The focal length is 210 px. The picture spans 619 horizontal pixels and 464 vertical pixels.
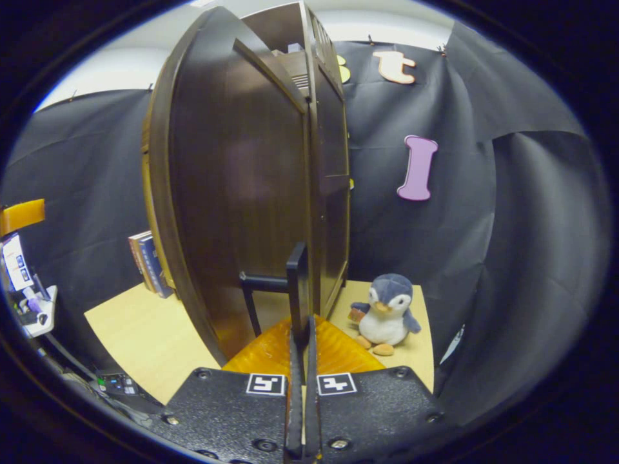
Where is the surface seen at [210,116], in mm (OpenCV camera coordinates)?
(-64, -87, 104)

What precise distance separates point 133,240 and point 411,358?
39.45 inches

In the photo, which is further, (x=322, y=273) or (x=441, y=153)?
(x=441, y=153)

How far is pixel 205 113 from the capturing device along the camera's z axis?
0.098 m

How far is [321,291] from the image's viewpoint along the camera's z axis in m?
0.388

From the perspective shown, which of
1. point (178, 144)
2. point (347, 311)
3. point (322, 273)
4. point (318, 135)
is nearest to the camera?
point (178, 144)

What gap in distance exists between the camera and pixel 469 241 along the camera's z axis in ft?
2.209

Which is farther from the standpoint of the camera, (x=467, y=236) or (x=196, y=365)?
(x=467, y=236)

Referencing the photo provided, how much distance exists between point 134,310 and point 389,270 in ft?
3.542

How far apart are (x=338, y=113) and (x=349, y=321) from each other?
648 millimetres

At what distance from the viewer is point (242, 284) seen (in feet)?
0.508

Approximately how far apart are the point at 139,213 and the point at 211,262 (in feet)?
3.243

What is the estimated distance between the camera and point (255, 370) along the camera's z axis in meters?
0.069

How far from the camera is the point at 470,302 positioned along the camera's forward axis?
2.207ft

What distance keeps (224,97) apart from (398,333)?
0.548 m

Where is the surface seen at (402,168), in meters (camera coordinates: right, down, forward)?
(0.361, -0.279, 0.702)

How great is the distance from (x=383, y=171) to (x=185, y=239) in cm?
76.5

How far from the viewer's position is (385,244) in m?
0.794

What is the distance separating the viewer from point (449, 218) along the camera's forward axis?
0.694 metres

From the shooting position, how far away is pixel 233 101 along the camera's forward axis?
0.394 feet

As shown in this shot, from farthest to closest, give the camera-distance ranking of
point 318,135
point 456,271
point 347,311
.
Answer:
point 456,271 → point 347,311 → point 318,135

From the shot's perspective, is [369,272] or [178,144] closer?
[178,144]

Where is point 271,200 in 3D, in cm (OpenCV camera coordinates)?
(-3.8, -3.7, 20.6)
